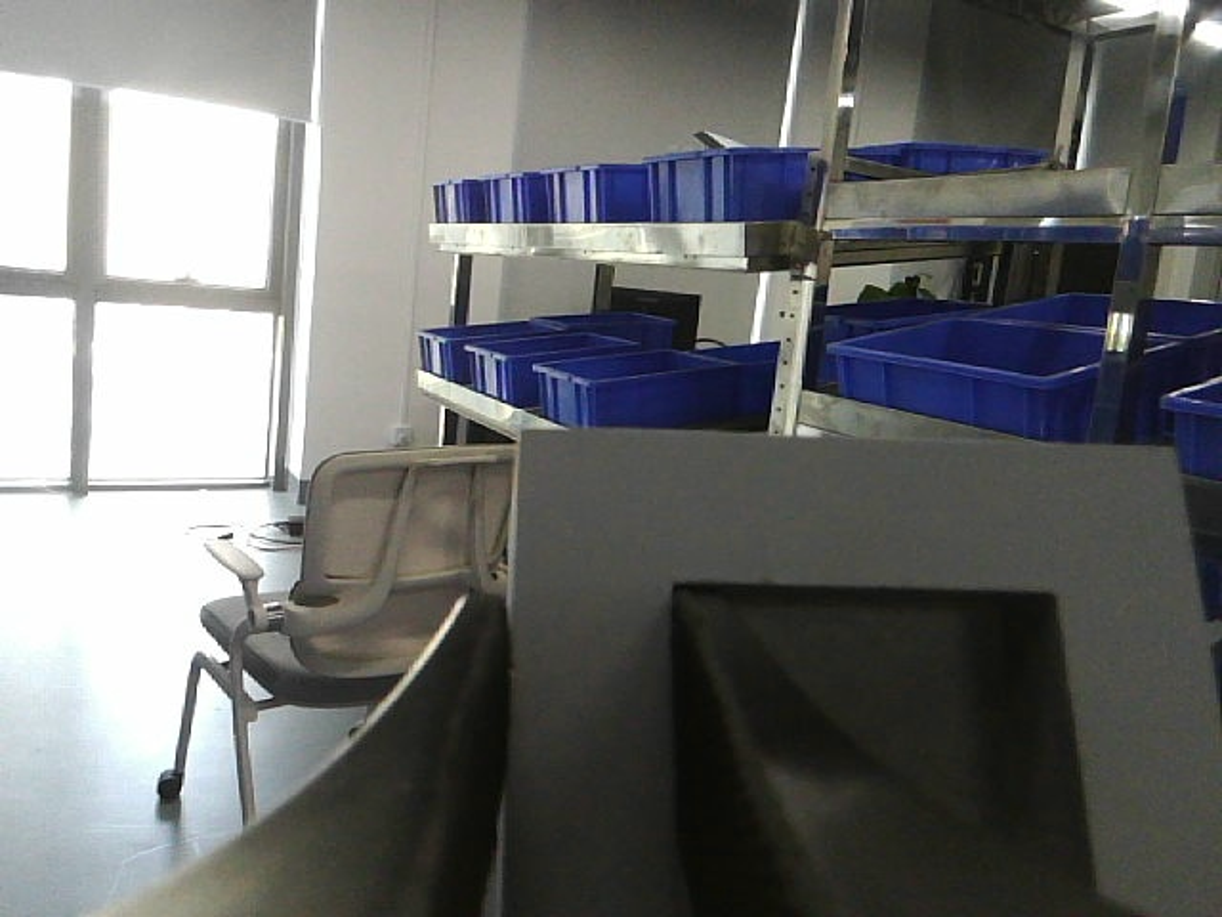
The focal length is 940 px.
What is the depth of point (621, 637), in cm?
10.4
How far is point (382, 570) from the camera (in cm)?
162.8
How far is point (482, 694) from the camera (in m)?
0.10
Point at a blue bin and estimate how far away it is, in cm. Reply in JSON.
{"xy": [652, 386], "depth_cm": 244.2}
